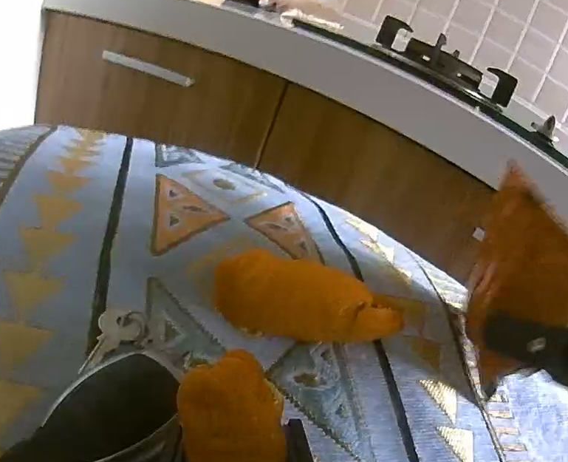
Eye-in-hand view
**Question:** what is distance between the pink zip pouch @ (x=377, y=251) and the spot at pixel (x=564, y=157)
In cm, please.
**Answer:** No pink zip pouch visible.

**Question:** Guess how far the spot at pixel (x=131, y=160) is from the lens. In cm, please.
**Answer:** 28.1 cm.

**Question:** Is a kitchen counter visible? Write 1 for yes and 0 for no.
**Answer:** 1

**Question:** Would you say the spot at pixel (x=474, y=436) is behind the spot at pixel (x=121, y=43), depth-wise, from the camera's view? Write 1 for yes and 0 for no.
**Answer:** 0

